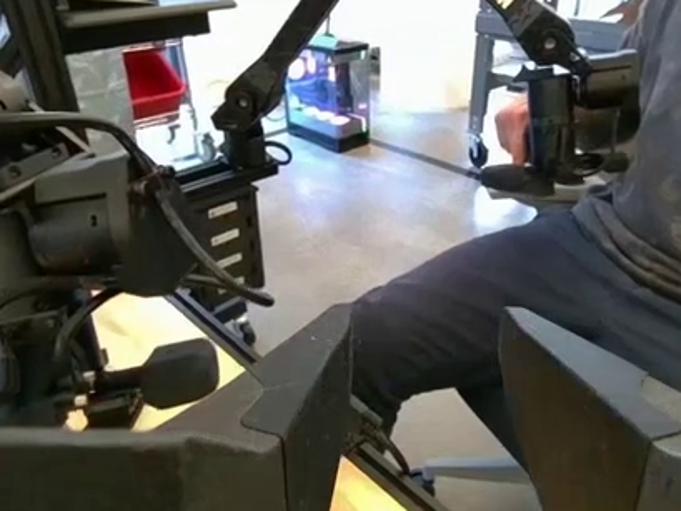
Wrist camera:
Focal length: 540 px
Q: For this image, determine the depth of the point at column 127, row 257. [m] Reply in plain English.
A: 0.28 metres.
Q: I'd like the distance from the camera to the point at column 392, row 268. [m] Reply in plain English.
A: I'd estimate 2.09 metres.
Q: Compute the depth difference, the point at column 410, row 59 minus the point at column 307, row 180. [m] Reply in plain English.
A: About 0.65 metres further away.
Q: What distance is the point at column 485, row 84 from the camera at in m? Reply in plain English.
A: Estimated at 2.59 metres.
